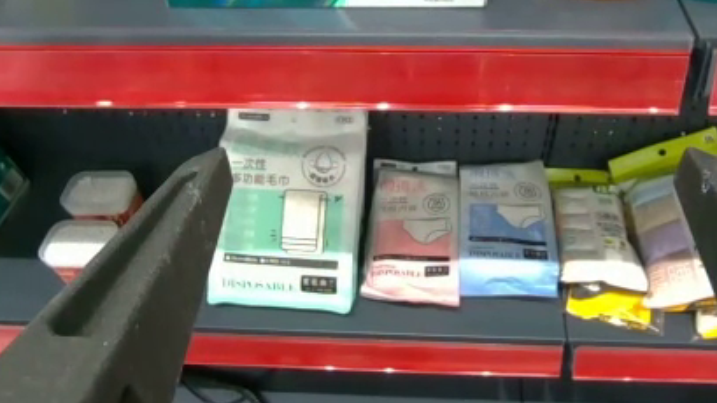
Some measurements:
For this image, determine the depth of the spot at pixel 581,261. 0.672 m
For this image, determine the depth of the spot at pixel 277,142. 0.723 m
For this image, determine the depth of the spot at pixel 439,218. 0.736 m
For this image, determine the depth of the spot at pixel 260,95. 0.374 m
